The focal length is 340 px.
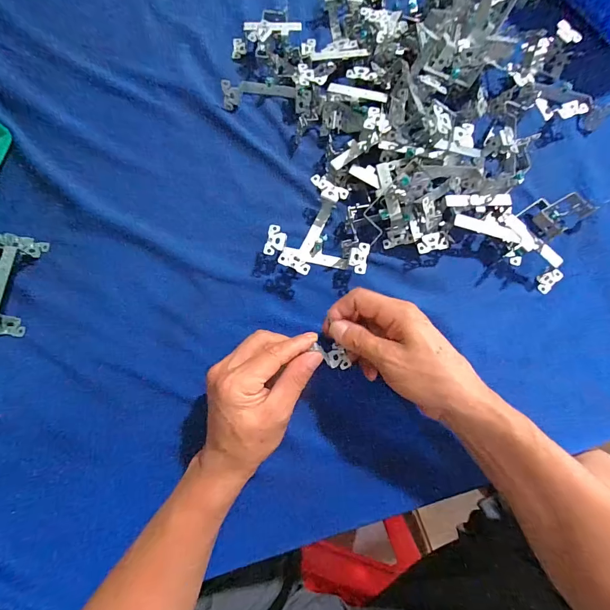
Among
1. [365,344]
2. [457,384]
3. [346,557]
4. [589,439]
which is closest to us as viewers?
[457,384]

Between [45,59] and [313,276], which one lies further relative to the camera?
[45,59]

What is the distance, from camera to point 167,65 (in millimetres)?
437

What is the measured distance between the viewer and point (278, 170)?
40.2 cm

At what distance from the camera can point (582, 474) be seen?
0.26 meters

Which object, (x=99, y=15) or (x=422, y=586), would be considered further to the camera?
(x=99, y=15)

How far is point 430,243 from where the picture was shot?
1.172 feet

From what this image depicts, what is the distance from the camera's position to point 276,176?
0.40m

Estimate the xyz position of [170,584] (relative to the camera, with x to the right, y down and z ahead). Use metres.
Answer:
(-0.104, 0.217, 0.266)

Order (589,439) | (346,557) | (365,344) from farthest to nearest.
(346,557), (589,439), (365,344)

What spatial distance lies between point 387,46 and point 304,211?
0.700 feet

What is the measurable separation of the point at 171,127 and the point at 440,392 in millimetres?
420

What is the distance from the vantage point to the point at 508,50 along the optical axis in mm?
397

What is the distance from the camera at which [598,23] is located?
0.43m

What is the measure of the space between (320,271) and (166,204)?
0.634ft

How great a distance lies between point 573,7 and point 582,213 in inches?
11.62

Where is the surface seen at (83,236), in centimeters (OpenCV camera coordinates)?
(-25.1, -7.7, 38.9)

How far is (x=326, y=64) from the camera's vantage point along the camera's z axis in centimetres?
40.4

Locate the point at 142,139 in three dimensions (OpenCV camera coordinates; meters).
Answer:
(-0.196, -0.199, 0.412)

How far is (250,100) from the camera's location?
416 mm

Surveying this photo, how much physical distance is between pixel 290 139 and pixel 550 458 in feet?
1.32

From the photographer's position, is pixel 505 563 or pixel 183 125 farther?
pixel 183 125

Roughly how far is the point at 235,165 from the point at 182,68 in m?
0.16
